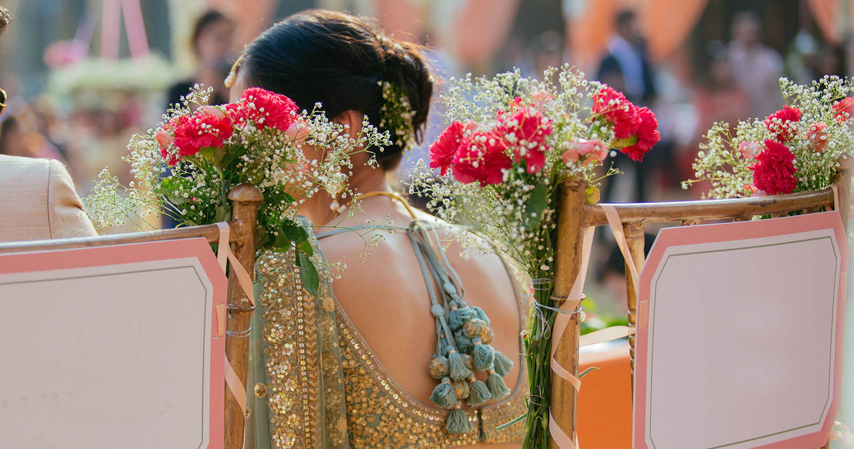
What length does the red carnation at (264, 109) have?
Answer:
around 70mm
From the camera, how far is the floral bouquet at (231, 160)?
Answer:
The floral bouquet at (231, 160) sits about 905mm away.
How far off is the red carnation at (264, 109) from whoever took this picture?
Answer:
901mm.
